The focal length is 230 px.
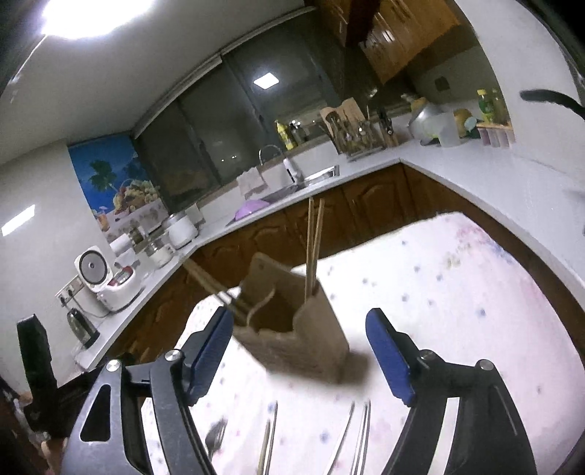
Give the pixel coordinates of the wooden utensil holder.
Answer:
[293, 329]

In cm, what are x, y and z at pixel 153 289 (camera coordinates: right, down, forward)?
(-81.0, 21.6, 106.3)

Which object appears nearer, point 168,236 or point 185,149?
point 168,236

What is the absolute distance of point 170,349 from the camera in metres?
1.032

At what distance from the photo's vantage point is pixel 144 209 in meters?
1.850

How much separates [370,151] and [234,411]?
156.1 centimetres

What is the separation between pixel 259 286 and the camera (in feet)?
1.025

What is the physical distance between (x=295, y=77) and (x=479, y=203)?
1762 mm

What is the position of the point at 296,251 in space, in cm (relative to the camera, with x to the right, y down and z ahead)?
(-0.7, 0.8, 139.6)

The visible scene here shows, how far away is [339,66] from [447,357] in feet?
6.440

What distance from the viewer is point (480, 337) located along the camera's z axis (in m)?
0.203

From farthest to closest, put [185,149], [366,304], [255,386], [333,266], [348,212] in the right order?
[185,149], [348,212], [333,266], [366,304], [255,386]

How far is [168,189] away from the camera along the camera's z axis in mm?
2110

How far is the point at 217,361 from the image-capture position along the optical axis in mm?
91

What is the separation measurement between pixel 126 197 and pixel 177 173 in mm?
608

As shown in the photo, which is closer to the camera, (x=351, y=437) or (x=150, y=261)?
(x=351, y=437)

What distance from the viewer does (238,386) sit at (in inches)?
13.03

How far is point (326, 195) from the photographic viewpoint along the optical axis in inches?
46.90
